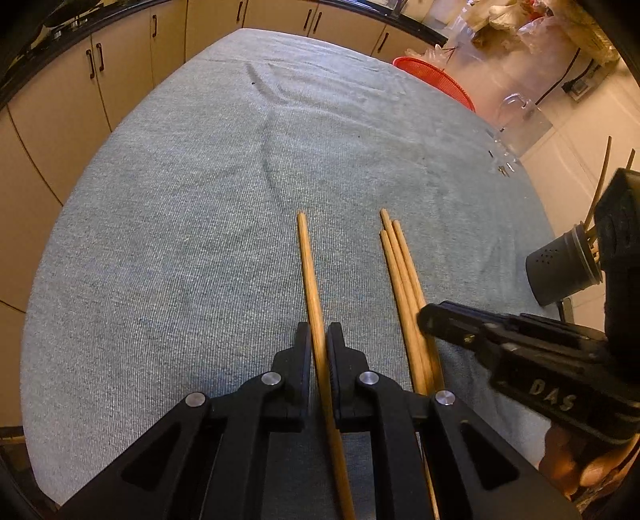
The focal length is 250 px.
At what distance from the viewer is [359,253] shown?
15.7 cm

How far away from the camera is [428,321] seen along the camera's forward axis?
0.136 metres

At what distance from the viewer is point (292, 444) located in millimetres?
101

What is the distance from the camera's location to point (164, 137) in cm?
14.8

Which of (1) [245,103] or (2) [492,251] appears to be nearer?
(1) [245,103]

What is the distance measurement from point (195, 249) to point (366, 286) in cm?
10.4

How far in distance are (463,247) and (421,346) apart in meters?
0.112

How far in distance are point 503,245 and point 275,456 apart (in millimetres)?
294

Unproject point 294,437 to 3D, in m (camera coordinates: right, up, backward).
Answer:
(-0.012, -0.087, -0.103)

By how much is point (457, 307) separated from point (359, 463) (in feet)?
0.360

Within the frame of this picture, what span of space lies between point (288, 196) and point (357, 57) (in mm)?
398

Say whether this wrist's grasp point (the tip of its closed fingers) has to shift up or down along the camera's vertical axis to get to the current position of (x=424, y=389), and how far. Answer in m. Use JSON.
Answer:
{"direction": "down", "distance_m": 0.040}

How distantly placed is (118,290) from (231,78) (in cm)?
24.3

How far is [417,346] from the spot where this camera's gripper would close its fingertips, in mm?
64

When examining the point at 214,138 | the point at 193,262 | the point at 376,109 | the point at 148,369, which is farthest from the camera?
the point at 376,109

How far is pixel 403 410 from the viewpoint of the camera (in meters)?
0.060

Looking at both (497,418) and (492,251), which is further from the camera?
(492,251)

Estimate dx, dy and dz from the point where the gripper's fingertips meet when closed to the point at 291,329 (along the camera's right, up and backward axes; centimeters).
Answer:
(-1.3, 0.1, 0.4)

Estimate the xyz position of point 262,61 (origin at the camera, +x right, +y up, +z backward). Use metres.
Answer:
(-0.072, 0.271, -0.235)

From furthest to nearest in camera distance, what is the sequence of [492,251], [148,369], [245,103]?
[492,251] → [245,103] → [148,369]

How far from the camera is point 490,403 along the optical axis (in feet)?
0.465

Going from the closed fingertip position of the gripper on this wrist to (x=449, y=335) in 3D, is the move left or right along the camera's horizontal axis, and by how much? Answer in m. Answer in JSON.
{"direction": "right", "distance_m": 0.075}

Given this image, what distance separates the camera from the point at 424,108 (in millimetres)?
305

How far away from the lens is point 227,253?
0.430 feet

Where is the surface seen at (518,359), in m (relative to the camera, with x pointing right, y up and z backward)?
(0.073, -0.034, -0.062)

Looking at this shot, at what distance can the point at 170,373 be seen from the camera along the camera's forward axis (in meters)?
0.098

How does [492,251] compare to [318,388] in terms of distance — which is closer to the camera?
[318,388]
